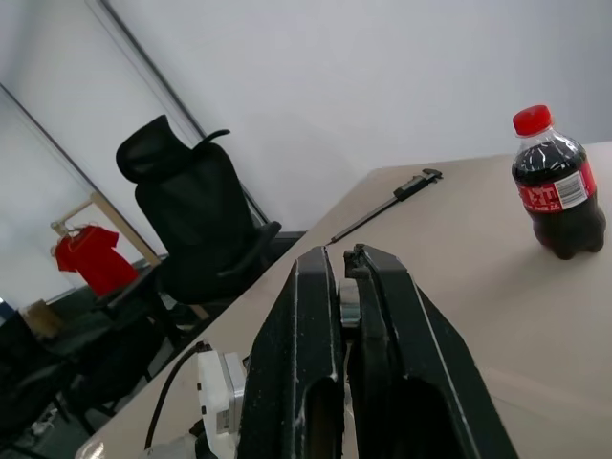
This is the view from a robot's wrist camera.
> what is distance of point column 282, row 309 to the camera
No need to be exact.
Point column 282, row 309 sits about 7 centimetres away.
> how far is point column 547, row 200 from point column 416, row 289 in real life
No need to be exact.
Best guess: 32 centimetres.
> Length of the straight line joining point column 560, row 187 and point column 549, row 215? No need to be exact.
3 centimetres or so.
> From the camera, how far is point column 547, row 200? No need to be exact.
About 33 centimetres.
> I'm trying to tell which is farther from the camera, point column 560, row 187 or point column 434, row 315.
Farther: point column 560, row 187
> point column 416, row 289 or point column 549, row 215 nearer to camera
Point column 416, row 289, by the look of it.
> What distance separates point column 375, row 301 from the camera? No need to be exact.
Looks like 7 centimetres.
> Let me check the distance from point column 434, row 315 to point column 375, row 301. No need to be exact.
1 centimetre or so.
